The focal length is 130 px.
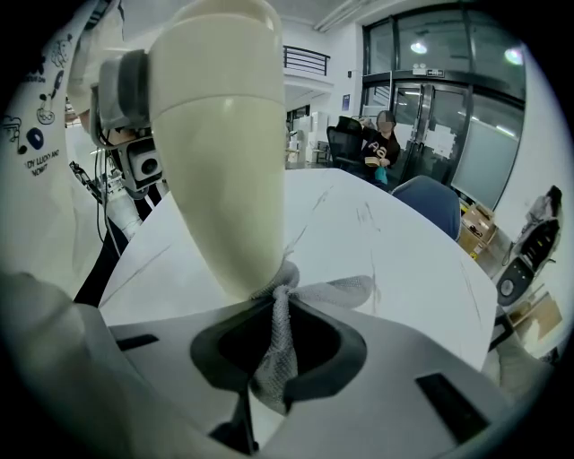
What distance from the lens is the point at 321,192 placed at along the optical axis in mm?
355

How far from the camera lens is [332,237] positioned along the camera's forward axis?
0.21 meters

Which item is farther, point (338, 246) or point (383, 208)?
point (383, 208)

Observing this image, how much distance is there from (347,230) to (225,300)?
0.703ft

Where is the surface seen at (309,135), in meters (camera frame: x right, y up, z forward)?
(0.807, 3.002, 3.670)

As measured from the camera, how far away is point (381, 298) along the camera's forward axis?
0.13 meters

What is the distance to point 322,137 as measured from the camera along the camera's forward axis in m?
3.54

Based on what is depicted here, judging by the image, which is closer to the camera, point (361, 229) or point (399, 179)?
point (361, 229)

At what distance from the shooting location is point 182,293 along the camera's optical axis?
127mm

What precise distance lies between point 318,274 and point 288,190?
264mm

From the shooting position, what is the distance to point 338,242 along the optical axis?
205mm

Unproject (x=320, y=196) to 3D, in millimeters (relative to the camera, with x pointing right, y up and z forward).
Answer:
(93, 89, 331)

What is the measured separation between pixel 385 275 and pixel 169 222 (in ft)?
1.30

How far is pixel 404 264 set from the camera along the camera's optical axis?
163mm

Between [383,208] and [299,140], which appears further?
[299,140]

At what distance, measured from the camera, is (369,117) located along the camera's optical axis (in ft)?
7.21

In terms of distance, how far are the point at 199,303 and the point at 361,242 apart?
0.24 m
